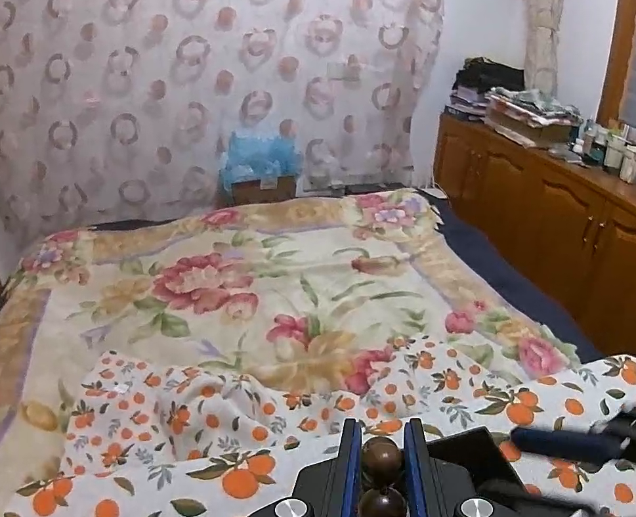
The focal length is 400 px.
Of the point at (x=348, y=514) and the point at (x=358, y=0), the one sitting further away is the point at (x=358, y=0).
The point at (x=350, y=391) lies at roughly 65.8 cm from the camera.
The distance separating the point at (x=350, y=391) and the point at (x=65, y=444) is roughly 51.5 cm.
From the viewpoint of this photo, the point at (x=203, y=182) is 193.0 cm away.
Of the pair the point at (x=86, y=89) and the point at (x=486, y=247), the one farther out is the point at (x=86, y=89).
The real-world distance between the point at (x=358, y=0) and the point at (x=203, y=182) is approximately 115.5 cm.
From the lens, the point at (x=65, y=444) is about 53.6 cm away.
